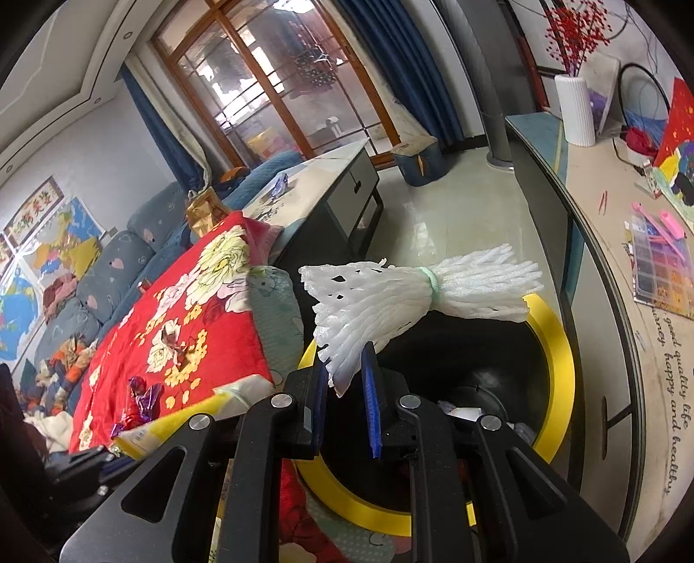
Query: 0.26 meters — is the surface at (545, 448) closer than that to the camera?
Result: Yes
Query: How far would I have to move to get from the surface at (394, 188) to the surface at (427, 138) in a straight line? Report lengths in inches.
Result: Somewhere around 16.1 inches.
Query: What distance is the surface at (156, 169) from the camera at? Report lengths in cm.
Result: 253.7 centimeters.
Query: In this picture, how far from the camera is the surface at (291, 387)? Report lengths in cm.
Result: It's about 8.7 centimeters away.
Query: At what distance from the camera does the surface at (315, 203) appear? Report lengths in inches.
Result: Approximately 35.7 inches.
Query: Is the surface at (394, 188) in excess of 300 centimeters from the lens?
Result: No
